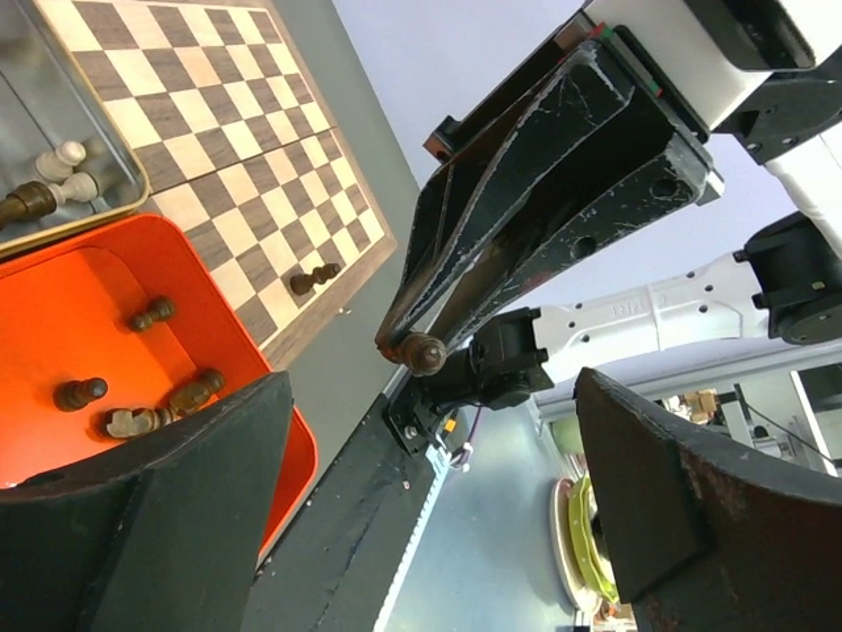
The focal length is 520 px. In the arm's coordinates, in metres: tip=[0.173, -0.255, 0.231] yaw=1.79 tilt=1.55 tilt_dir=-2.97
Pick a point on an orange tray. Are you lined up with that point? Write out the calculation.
Orange tray: at (69, 295)
Going straight down, the gripper lands at: (55, 504)
Error right in the image ≈ -0.039 m (as if seen from straight overhead; perspective puts the point's pixel right of the landing spot)
Error up in the image ≈ 0.100 m
Image right, in the arm's axes = (cos(yaw), sin(yaw)) = (cos(1.79), sin(1.79)) = (-0.217, 0.976)
Image up, in the arm's axes = (-sin(yaw), cos(yaw)) = (-0.976, -0.217)
Move = error right × image right + error up × image up = -0.039 × (-0.217, 0.976) + 0.100 × (-0.976, -0.217) = (-0.089, -0.060) m
New position = tip + move = (0.173, -0.255) + (-0.089, -0.060) = (0.084, -0.315) m
Length of the move = √((-0.089)² + (-0.060)²) = 0.107 m
Lined up (within 0.02 m)? 0.107 ≥ 0.02, so no
